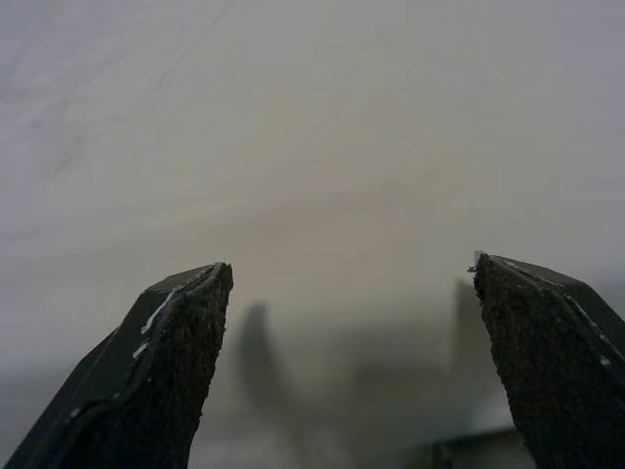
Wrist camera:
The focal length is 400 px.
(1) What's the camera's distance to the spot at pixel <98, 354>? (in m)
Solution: 0.066 meters
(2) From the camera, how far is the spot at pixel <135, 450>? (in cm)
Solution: 6.0 centimeters
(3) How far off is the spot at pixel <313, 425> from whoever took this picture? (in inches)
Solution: 4.8 inches
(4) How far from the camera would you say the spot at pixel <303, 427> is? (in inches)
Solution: 4.8 inches
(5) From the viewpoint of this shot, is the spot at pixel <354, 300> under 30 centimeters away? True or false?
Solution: true
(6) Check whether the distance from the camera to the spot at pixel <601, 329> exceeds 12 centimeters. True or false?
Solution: false
